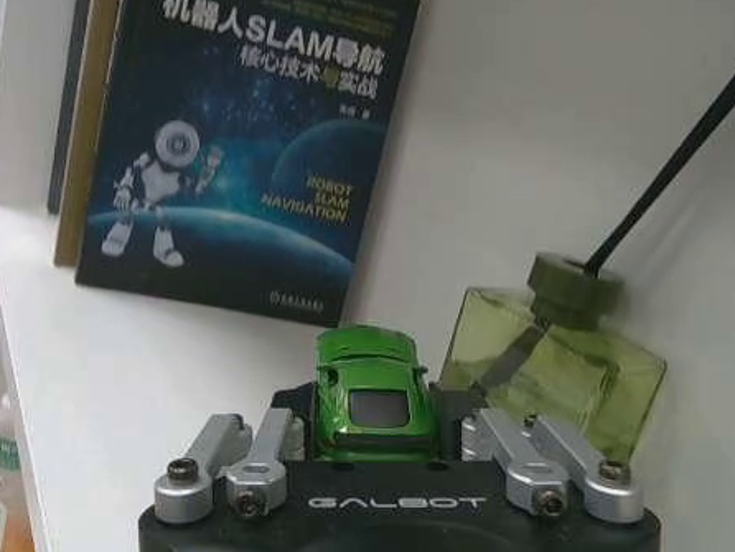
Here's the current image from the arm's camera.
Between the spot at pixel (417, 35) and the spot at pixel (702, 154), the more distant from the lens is the spot at pixel (417, 35).
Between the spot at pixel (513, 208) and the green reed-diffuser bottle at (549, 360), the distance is 0.100 metres.
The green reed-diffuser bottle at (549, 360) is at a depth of 0.281 metres.
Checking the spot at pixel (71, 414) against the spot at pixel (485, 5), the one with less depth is the spot at pixel (71, 414).
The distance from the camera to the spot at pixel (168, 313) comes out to 0.420 metres.
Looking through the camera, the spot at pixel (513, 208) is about 0.349 metres away.
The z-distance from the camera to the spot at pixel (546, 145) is 0.333 metres.
